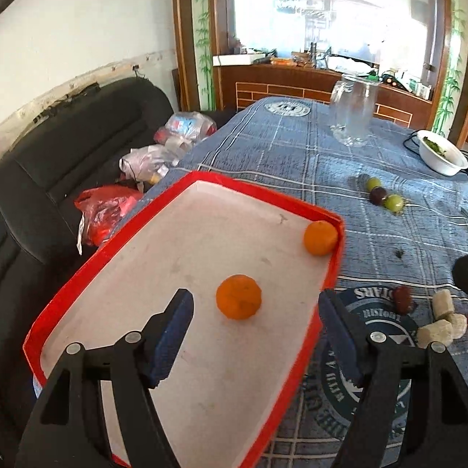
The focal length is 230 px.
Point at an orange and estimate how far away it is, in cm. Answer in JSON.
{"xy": [239, 301], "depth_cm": 16.4}
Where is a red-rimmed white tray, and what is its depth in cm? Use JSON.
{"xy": [233, 381], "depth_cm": 14.2}
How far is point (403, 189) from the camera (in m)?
0.319
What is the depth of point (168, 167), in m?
0.734
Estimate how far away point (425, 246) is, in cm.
23.9
